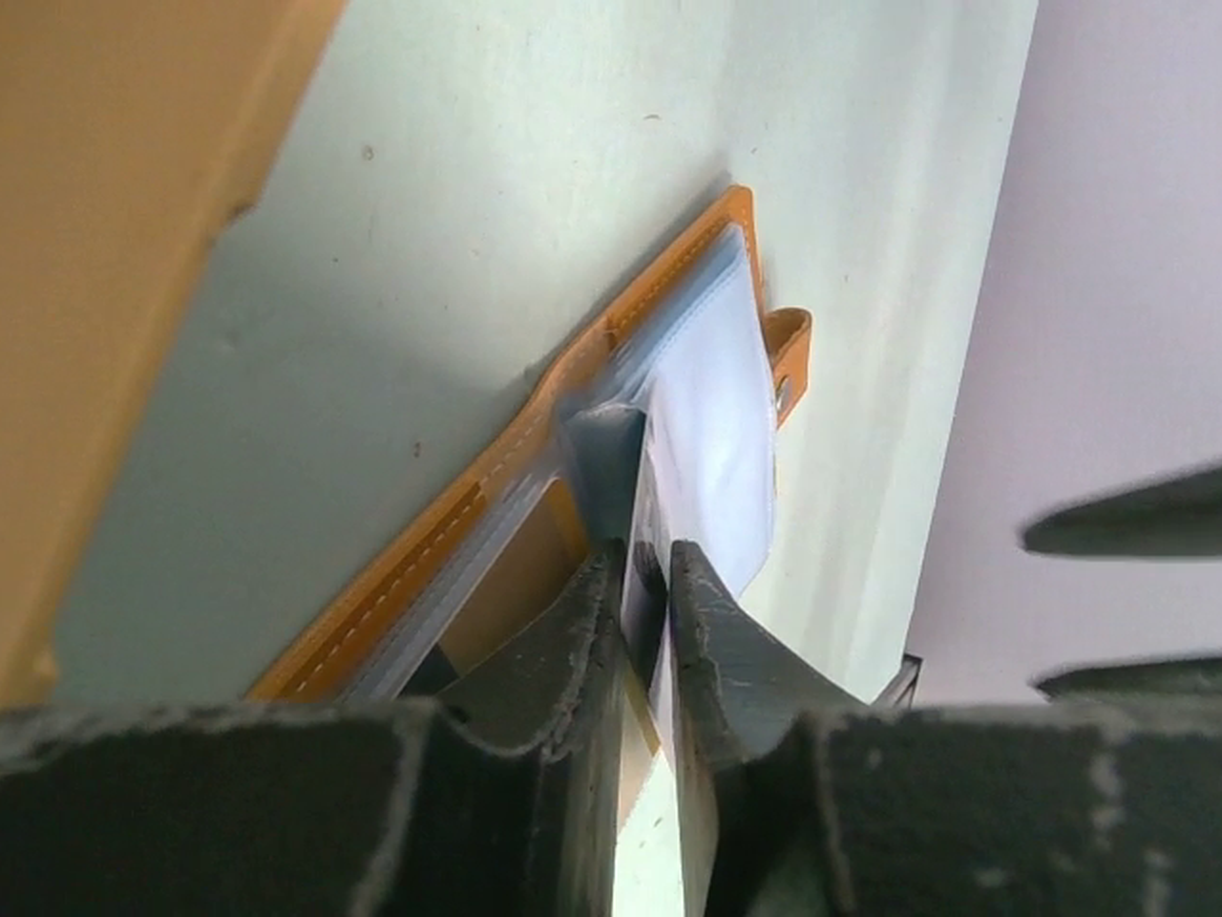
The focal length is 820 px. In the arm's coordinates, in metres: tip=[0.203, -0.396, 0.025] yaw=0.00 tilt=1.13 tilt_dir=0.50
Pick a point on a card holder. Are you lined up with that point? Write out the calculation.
Card holder: at (316, 667)
Spot straight below the gripper: (565, 535)
Error right in the picture: about -0.057 m
Error up in the picture: about 0.008 m (as if seen from straight overhead; perspective puts the point's pixel below the landing spot)
Picture right, in the arm's axes = (cos(yaw), sin(yaw)) = (cos(0.00), sin(0.00)) = (1.000, 0.000)
Picture up, in the arm's axes = (-sin(yaw), cos(yaw)) = (0.000, 1.000)
Move = error right * picture right + error up * picture up = -0.057 * (1.000, 0.000) + 0.008 * (0.000, 1.000) = (-0.057, 0.008) m
New position = tip + move = (0.203, -0.396) + (-0.057, 0.008) = (0.146, -0.388) m
Length of the move = sqrt((-0.057)^2 + 0.008^2) = 0.058 m
Lined up (within 0.02 m)? 0.058 >= 0.02, so no
